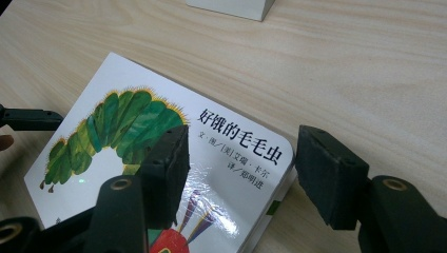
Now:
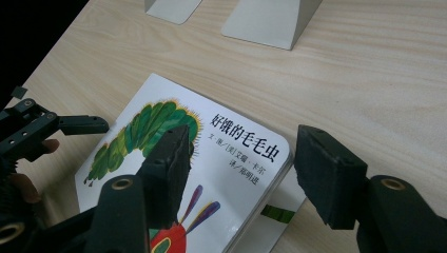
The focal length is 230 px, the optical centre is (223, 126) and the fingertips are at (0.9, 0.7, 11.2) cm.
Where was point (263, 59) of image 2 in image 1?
[231, 32]
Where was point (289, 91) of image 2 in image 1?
[259, 68]
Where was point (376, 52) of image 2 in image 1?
[355, 22]
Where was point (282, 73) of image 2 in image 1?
[251, 47]
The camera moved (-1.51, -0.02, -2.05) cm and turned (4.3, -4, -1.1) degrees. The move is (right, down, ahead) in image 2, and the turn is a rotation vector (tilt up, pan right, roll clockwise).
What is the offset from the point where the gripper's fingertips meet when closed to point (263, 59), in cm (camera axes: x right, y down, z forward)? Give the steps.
Same point in image 1: (231, 32)
Lens distortion: small
Corrected for the turn = (231, 32) rotated by (-4.3, 4, 1.1) degrees = (248, 51)
Disparity in x = 248 - 263 = -15 px
Pixels from centre = 248 - 223 = 25 px
Depth = (focal length * move right - pixels from centre * move ahead) / disparity = (230 * (-1.51) - 25 * (-2.05)) / (-15) = (-347.3 - (-51.25)) / (-15) = -296.05 / (-15) = 19.7 cm
Right of the camera = (x - centre x) * depth / focal length = (263 - 223) * 19.7 / 230 = 3.4 cm
Down from the camera = (y - centre y) * depth / focal length = (59 - 126) * 19.7 / 230 = -5.7 cm
From the fingertips = (right, down, depth) - fingertips = (3.4, -5.7, 19.7) - (0.9, 0.7, 11.2) = (2.5, -6.4, 8.5) cm
Between the fingers? no
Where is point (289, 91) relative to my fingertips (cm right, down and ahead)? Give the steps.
Same point in image 1: (259, 68)
Lens distortion: small
Corrected for the turn = (259, 68) rotated by (-4.3, 4, 1.1) degrees = (276, 86)
Disparity in x = 276 - 289 = -13 px
Pixels from centre = 276 - 223 = 53 px
Depth = (focal length * move right - pixels from centre * move ahead) / disparity = (230 * (-1.51) - 53 * (-2.05)) / (-13) = (-347.3 - (-108.65)) / (-13) = -238.65 / (-13) = 18.4 cm
Right of the camera = (x - centre x) * depth / focal length = (289 - 223) * 18.4 / 230 = 5.3 cm
Down from the camera = (y - centre y) * depth / focal length = (91 - 126) * 18.4 / 230 = -2.8 cm
From the fingertips = (right, down, depth) - fingertips = (5.3, -2.8, 18.4) - (0.9, 0.7, 11.2) = (4.4, -3.5, 7.2) cm
Between the fingers? no
